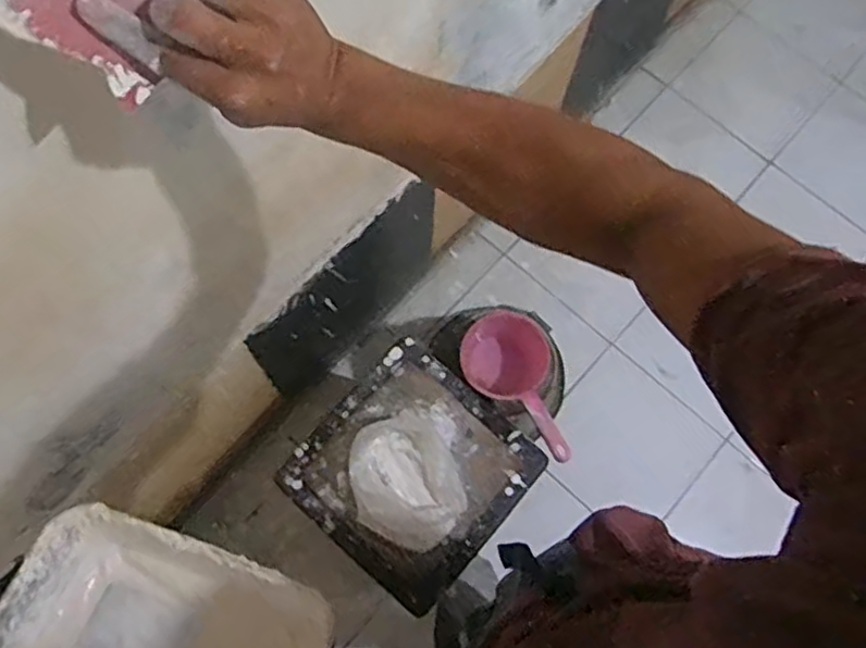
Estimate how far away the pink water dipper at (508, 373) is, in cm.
118.3
